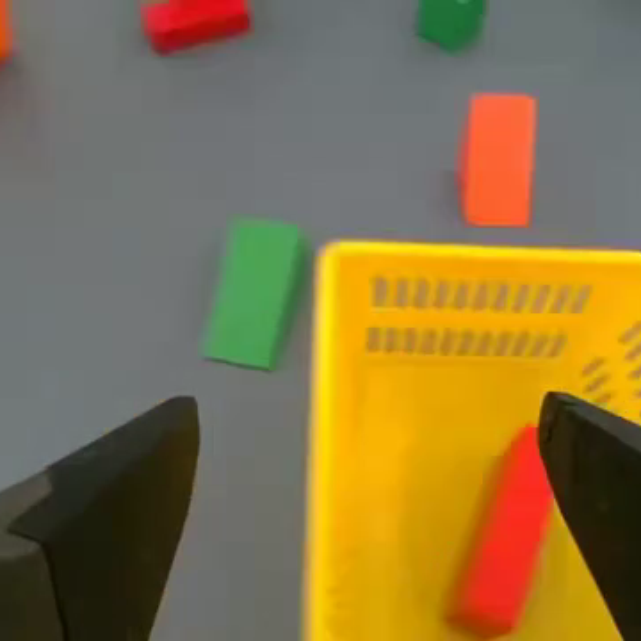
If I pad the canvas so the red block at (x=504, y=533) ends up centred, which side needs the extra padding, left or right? right
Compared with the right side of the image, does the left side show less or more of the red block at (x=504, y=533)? less
